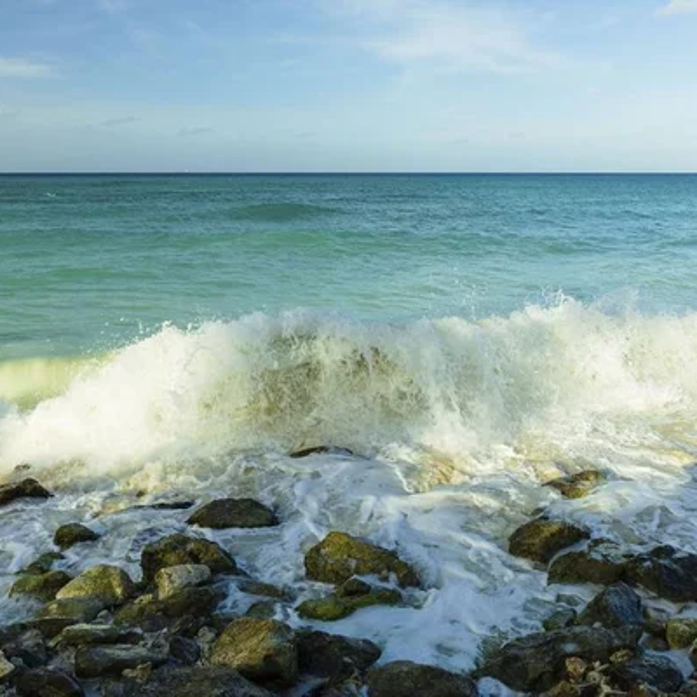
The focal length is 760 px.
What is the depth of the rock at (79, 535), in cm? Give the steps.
Edge pixels: (54, 544), (98, 533)
Physical size ≈ 36.4 cm
Size in the image = √((98 - 54)² + (544 - 533)²) = 45 px
Depth = focal length × physical size / size in the image = 760 × 36.4 / 45 = 614.8 cm
